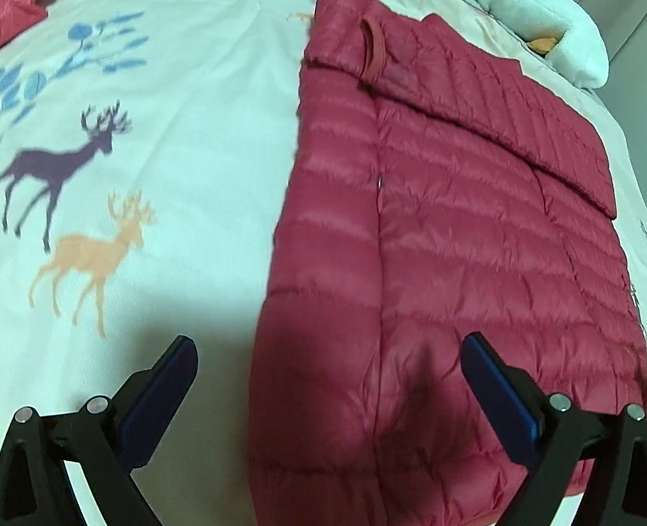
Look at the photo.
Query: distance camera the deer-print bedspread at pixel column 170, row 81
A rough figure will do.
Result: I'd estimate 19 cm.
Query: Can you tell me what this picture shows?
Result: A dark red quilted garment lies folded on a pale sheet printed with deer and leafy sprigs, with two black gripper fingers reaching in from the bottom.
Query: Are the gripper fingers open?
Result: Yes, they're spread apart.
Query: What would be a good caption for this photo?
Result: A robot gripper hovers over a puffy garment laid out on a bed.
